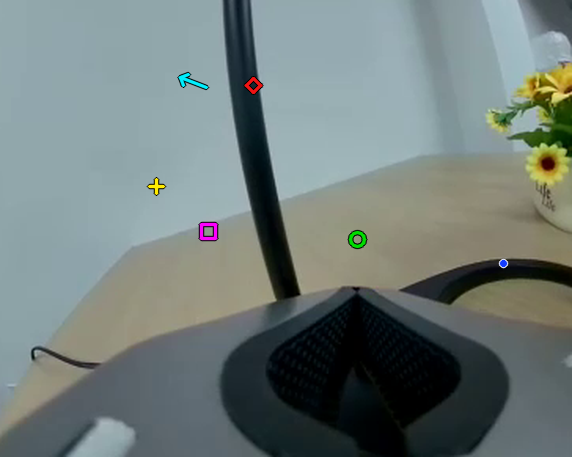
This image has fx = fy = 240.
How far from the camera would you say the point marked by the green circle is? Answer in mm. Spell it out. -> three hundred three millimetres
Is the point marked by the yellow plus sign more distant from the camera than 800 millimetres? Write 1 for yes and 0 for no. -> 0
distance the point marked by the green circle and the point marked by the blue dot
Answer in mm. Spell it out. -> one hundred eighty-one millimetres
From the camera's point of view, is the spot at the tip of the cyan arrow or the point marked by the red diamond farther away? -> the spot at the tip of the cyan arrow
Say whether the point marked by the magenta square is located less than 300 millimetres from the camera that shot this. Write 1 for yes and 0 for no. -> 0
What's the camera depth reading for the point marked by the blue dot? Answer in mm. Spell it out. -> one hundred thirty-nine millimetres
